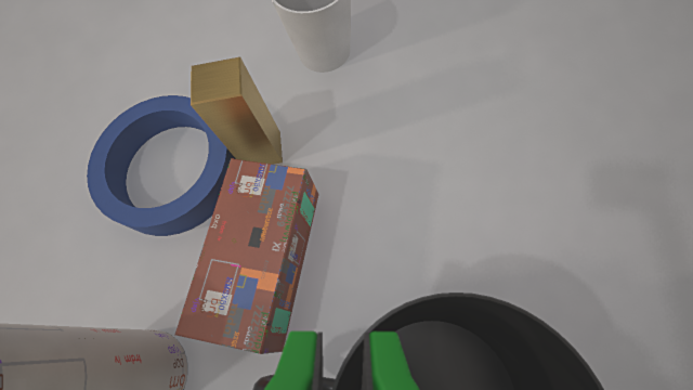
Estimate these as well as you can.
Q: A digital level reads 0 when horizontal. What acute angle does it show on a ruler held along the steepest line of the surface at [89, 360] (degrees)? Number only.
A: 90
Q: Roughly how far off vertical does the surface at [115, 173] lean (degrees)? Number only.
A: 0
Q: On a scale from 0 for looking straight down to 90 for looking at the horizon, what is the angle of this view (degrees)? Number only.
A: 21
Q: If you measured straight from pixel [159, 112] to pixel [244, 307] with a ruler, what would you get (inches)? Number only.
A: 6.6
